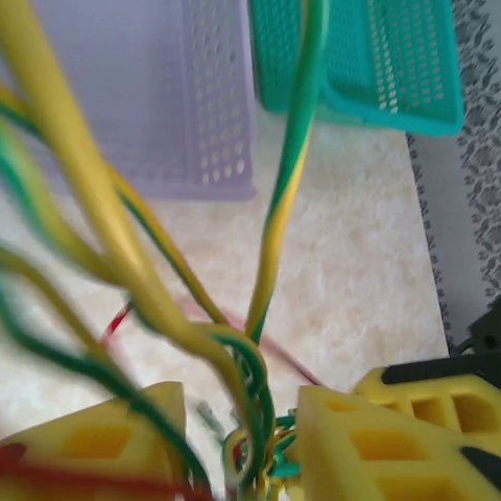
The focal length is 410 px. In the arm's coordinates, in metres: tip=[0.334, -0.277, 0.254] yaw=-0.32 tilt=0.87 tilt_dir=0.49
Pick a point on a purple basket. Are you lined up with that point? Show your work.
Purple basket: at (120, 94)
Spot straight below the gripper: (18, 339)
Offset right in the image ≈ 0.059 m
Offset up in the image ≈ 0.194 m
Image right, in the arm's axes = (cos(yaw), sin(yaw)) = (cos(-0.32), sin(-0.32)) = (0.949, -0.315)
Image up, in the arm's axes = (-sin(yaw), cos(yaw)) = (0.315, 0.949)
Move = offset right * image right + offset up * image up = 0.059 * (0.949, -0.315) + 0.194 * (0.315, 0.949) = (0.117, 0.166) m
New position = tip + move = (0.334, -0.277) + (0.117, 0.166) = (0.451, -0.111) m
Distance to move = sqrt(0.117^2 + 0.166^2) = 0.203 m
Lined up (within 0.02 m)? 0.203 >= 0.02, so no
